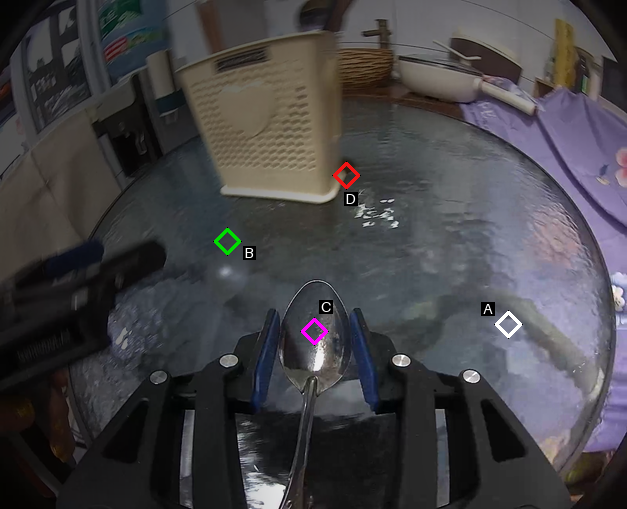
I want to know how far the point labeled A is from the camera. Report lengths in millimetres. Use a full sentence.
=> Looking through the camera, the point labeled A is about 125 mm away.
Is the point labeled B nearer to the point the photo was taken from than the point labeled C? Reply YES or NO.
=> NO
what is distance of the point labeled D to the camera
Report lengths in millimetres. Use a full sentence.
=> In this image, the depth of the point labeled D is roughly 264 mm.
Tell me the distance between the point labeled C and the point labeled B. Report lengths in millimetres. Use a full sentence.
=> Taking depth into account, the point labeled C and the point labeled B are 135 mm apart.
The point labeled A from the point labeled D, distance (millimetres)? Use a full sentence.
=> The distance from the point labeled A to the point labeled D is 222 mm.
